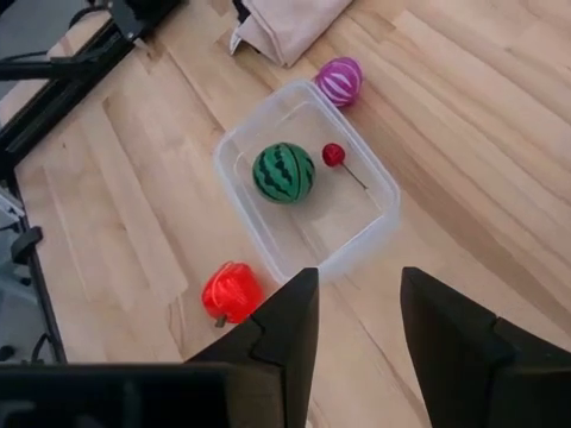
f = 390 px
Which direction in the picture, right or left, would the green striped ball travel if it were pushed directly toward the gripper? right
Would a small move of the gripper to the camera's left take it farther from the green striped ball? no
